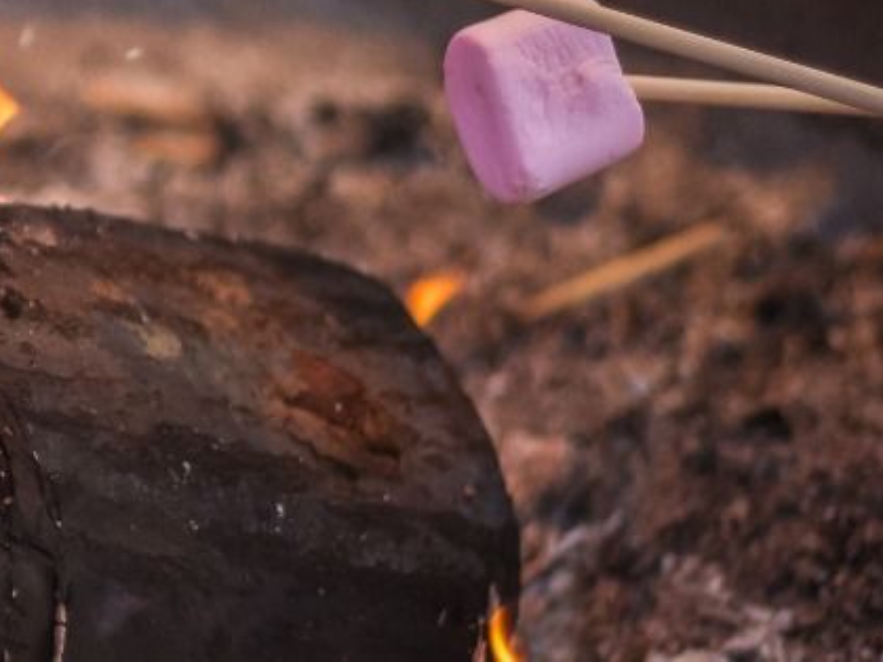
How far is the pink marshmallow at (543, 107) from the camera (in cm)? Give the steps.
Opposite edges: (501, 14), (578, 182)
True size ≈ 2.9 cm
Size in the image = √((578 - 501)² + (182 - 14)²) = 185 px
Focal length ≈ 5690 px
Depth = focal length · true size / size in the image = 5690 · 2.9 / 185 = 89.2 cm
